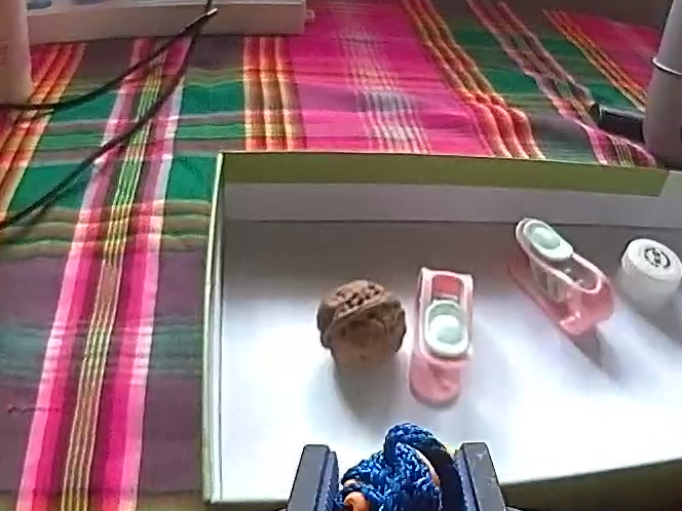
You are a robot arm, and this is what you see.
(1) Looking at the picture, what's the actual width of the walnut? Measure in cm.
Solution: 2.9 cm.
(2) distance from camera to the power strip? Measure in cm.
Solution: 39.1 cm.
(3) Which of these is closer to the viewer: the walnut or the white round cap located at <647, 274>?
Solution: The walnut.
